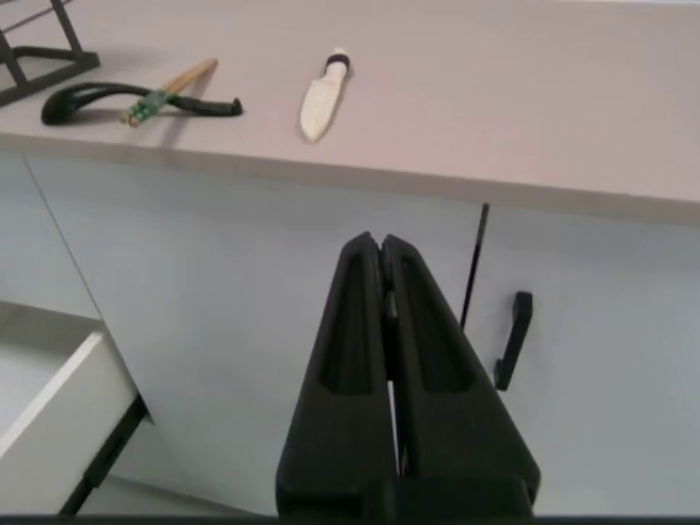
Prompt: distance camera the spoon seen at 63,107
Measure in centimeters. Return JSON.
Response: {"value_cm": 38.2}

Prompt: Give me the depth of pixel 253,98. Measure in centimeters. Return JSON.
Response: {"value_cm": 43.6}

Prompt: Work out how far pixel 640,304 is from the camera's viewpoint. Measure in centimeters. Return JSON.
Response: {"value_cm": 37.0}

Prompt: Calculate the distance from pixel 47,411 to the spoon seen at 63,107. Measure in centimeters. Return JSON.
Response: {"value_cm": 33.3}

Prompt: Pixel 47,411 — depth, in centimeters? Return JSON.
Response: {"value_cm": 51.1}

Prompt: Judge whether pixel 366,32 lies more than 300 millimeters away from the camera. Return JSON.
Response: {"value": true}

